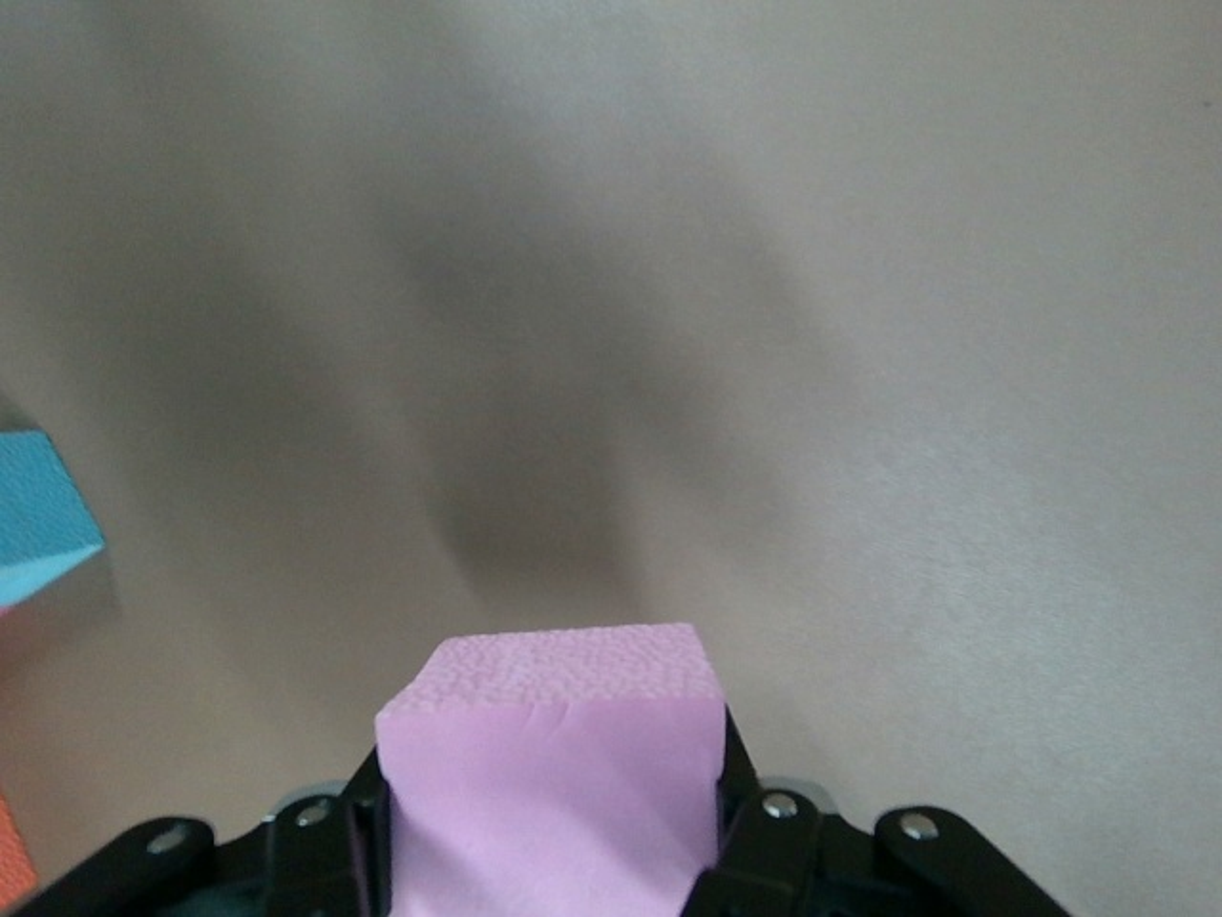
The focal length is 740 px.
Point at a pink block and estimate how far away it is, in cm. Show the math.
Location: (554, 755)
Endpoints: (384, 770), (720, 770)
Size in pixels = 720 - 384 = 336 px
True size: about 5.7 cm
Depth = focal length * true size / size in pixels = 740 * 5.7 / 336 = 12.6 cm
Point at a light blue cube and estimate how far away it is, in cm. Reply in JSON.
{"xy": [48, 530], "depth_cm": 30.8}
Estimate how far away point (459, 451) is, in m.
0.289
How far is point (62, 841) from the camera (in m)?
0.352
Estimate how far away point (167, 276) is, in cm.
31.0
